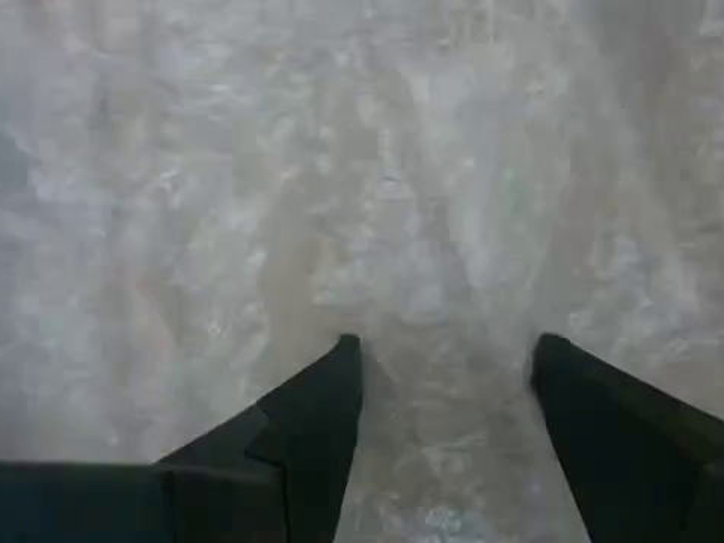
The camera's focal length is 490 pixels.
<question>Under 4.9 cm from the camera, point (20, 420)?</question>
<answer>No.</answer>
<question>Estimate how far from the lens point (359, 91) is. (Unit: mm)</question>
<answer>117 mm.</answer>
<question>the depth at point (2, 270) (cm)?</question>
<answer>11.8 cm.</answer>
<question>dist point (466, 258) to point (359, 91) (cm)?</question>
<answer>4.8 cm.</answer>
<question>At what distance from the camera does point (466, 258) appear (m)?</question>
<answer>0.110 m.</answer>
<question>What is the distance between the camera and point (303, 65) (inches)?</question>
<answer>4.7 in.</answer>
